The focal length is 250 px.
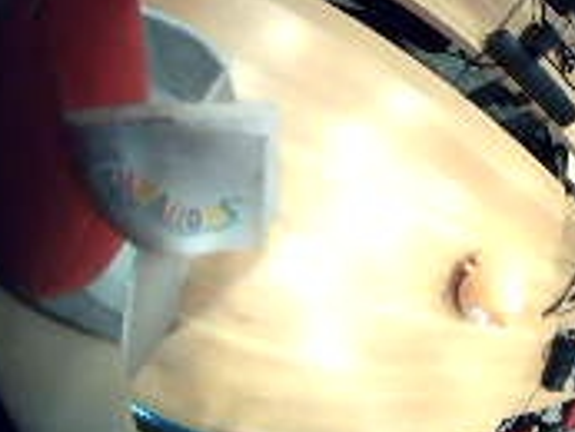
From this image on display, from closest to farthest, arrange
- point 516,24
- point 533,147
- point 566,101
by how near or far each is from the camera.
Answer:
1. point 566,101
2. point 516,24
3. point 533,147

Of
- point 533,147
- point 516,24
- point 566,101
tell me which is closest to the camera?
point 566,101

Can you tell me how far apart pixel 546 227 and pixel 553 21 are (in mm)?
679

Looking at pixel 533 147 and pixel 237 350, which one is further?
pixel 533 147

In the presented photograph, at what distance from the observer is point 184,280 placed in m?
0.362

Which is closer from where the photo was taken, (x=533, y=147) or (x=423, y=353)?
(x=423, y=353)

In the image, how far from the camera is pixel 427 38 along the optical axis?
1.983ft

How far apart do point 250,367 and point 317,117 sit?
1.267ft

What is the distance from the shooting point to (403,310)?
14.63 inches

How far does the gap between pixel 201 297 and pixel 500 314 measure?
436mm

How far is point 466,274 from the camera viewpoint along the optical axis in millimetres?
374

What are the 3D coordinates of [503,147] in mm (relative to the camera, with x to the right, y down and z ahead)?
(446, -136, 373)

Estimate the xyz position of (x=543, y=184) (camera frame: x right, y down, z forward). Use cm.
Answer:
(60.4, -5.4, 37.9)

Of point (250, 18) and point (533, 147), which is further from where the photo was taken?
point (533, 147)

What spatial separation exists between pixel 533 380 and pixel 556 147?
149.5 centimetres

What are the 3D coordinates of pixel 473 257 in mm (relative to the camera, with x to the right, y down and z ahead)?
(332, 93, 373)

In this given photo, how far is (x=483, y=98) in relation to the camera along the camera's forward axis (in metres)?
0.754

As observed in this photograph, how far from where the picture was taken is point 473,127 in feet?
1.211

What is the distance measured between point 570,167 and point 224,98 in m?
0.934

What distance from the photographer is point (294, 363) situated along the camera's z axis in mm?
368

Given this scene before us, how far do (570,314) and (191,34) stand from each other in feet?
3.691

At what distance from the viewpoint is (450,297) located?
14.73 inches

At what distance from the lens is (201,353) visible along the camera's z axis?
0.365 meters
